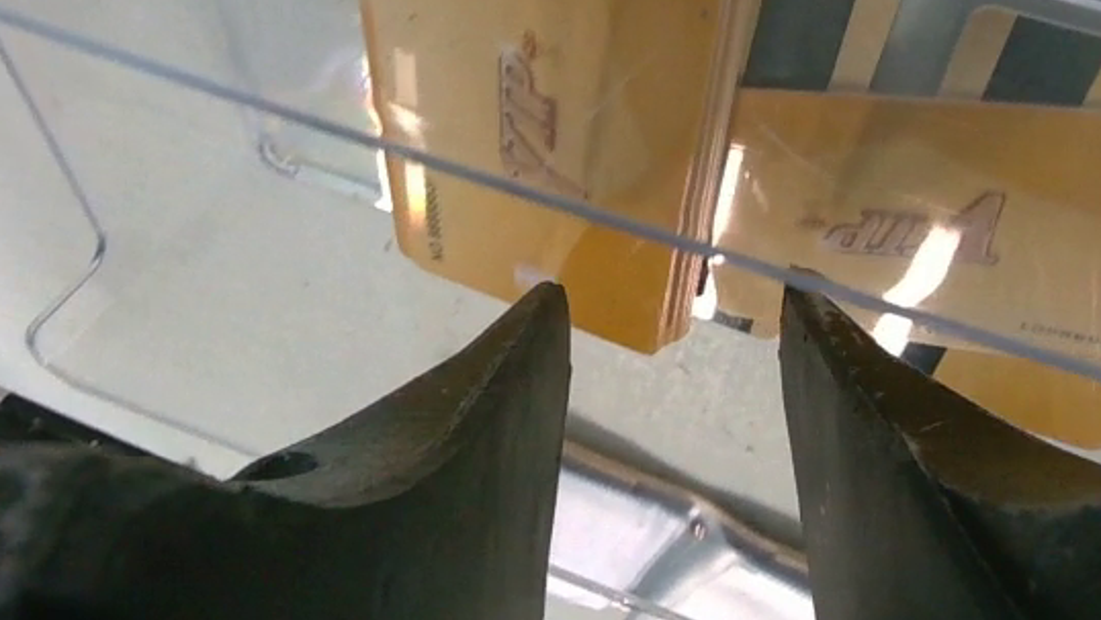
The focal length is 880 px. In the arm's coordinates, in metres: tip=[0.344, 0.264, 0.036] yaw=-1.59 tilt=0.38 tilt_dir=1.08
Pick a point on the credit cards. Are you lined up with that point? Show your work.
Credit cards: at (539, 113)
Spot straight below the gripper: (688, 269)
Error right in the picture ≈ -0.025 m
Error up in the picture ≈ 0.029 m
Picture right, in the arm's axes = (cos(yaw), sin(yaw)) = (cos(-1.59), sin(-1.59)) = (-0.019, -1.000)
Picture up, in the arm's axes = (-sin(yaw), cos(yaw)) = (1.000, -0.019)
Move = error right × picture right + error up × picture up = -0.025 × (-0.019, -1.000) + 0.029 × (1.000, -0.019) = (0.029, 0.024) m
New position = tip + move = (0.344, 0.264) + (0.029, 0.024) = (0.373, 0.288) m
Length of the move = √(0.029² + 0.024²) = 0.038 m
Lined up (within 0.02 m)? 0.038 ≥ 0.02, so no
